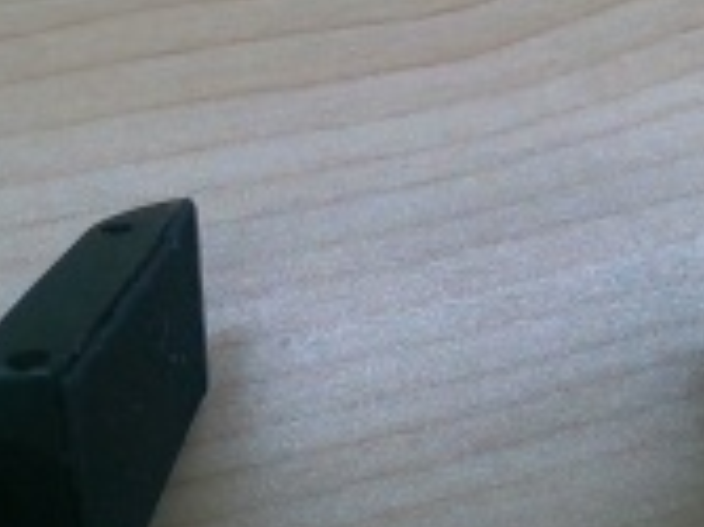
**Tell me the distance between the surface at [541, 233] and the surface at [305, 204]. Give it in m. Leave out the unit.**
0.032

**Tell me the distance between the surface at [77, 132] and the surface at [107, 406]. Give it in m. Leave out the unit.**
0.068

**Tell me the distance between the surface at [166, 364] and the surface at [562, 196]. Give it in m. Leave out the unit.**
0.063

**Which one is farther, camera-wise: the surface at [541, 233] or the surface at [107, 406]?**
surface at [541, 233]

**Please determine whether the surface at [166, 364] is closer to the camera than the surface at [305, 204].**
Yes.

